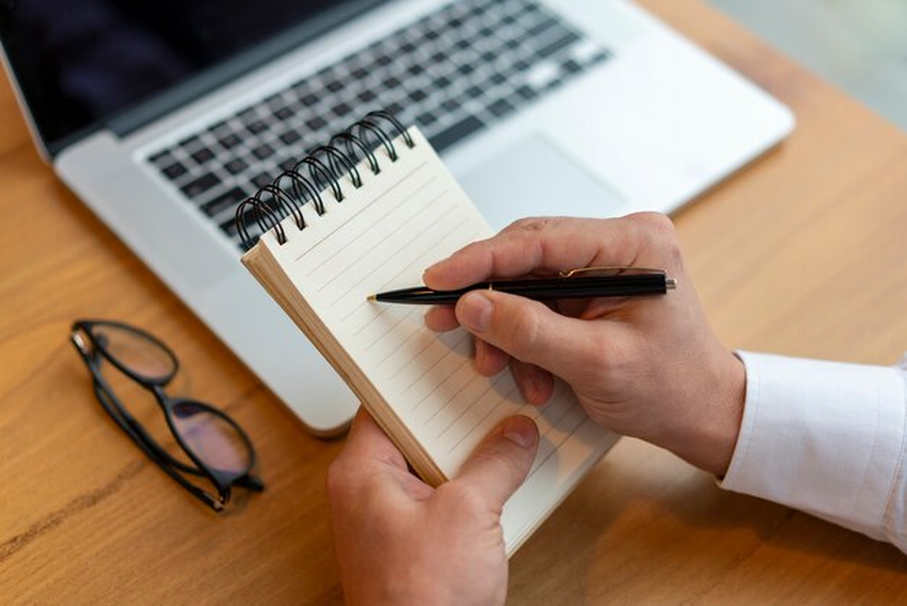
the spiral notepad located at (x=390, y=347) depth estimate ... 55.5 cm
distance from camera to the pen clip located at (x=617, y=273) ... 55.6 cm
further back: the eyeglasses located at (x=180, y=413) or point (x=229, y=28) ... Point (x=229, y=28)
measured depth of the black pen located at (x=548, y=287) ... 55.4 cm
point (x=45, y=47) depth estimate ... 66.7 cm
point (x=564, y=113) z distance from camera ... 73.8 cm
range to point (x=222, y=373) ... 64.6 cm
